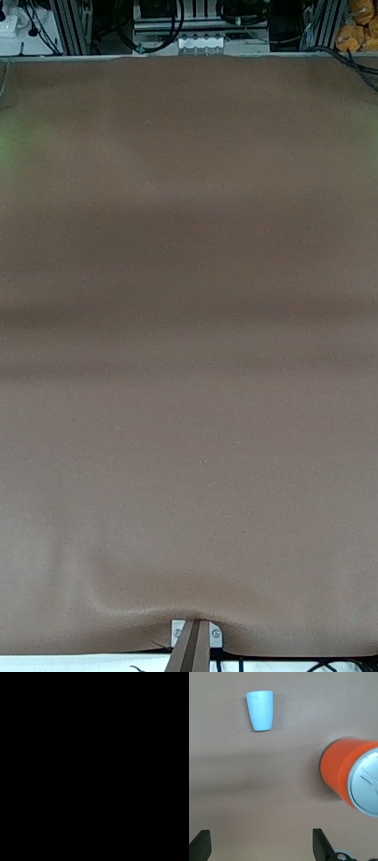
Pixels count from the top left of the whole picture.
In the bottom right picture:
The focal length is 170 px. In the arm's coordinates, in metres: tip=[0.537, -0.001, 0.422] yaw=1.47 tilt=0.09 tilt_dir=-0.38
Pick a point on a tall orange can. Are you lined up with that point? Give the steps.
Tall orange can: at (366, 779)
Going straight down, the gripper lands at: (272, 760)
Gap right in the image ≈ 0.212 m
Gap up in the image ≈ -0.012 m
Image right, in the arm's axes = (cos(yaw), sin(yaw)) = (cos(1.47), sin(1.47)) = (0.101, 0.995)
Image up, in the arm's axes = (-sin(yaw), cos(yaw)) = (-0.995, 0.101)
Move = gap right × image right + gap up × image up = 0.212 × (0.101, 0.995) + (-0.012) × (-0.995, 0.101) = (0.033, 0.210) m
Goal = tip + move = (0.537, -0.001) + (0.033, 0.210) = (0.570, 0.209) m
Distance to move = √(0.033² + 0.210²) = 0.213 m
Lined up (within 0.02 m)? 0.213 ≥ 0.02, so no
